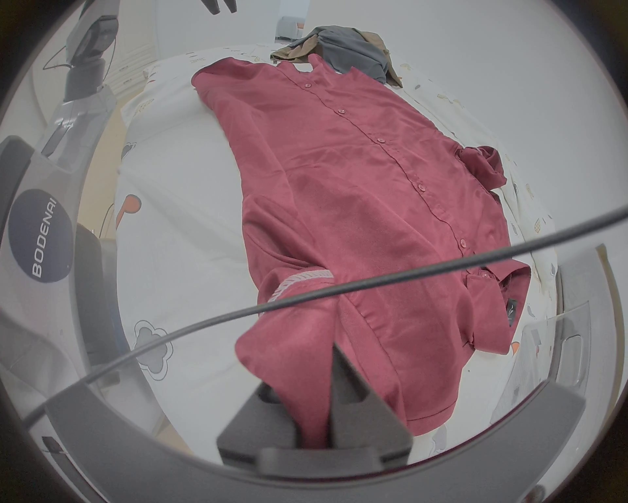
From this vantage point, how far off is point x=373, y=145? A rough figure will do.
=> 20cm
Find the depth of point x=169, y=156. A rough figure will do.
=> 14cm
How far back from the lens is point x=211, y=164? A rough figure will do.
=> 15cm
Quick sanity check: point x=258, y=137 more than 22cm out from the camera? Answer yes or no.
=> no
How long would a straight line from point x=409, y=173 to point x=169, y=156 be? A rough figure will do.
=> 30cm
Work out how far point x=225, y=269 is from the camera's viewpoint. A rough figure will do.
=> 11cm
